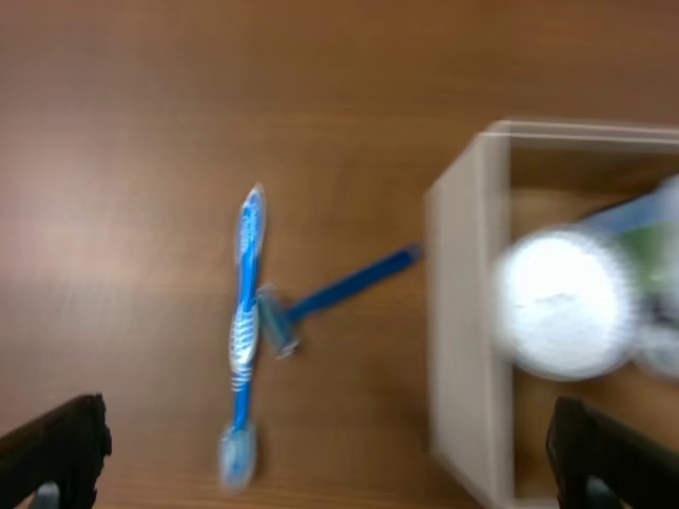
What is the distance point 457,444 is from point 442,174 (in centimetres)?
18.0

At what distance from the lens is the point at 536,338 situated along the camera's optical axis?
0.758 feet

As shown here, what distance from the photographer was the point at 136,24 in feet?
1.091

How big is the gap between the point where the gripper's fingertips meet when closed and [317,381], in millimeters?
215

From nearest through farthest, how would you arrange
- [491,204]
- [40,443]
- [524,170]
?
[40,443] → [491,204] → [524,170]

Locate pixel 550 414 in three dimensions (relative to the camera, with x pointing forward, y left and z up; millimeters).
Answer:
(311, -143, -109)

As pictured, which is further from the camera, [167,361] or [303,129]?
[303,129]

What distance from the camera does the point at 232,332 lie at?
0.998 ft

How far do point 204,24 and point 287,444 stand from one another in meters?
0.303

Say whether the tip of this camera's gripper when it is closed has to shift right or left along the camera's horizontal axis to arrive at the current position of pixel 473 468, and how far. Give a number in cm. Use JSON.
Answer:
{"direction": "right", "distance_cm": 6.9}

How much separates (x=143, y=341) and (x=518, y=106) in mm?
315

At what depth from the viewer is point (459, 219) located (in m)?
0.269

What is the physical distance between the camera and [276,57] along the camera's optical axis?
1.103ft

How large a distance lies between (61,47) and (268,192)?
185mm

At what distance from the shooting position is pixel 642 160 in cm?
26.8

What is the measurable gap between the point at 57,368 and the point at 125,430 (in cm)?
6.0

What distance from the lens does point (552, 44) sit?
1.160 feet

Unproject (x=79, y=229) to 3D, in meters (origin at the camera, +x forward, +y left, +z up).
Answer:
(0.308, 0.177, 0.017)

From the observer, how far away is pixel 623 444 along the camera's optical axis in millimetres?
72

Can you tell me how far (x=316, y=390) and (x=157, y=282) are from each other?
0.129 meters

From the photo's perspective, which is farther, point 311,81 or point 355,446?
point 311,81

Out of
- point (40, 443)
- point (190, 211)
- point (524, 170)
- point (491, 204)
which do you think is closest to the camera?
point (40, 443)

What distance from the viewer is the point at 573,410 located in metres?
0.086

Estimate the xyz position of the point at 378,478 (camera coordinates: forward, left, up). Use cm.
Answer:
(29.8, -2.5, -14.6)

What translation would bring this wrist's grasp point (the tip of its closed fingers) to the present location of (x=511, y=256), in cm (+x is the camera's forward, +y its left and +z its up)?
(15.1, -9.4, 3.3)

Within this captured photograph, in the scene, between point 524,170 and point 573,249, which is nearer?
point 573,249

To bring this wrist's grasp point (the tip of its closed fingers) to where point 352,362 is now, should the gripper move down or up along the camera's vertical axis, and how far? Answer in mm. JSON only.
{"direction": "down", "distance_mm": 38}
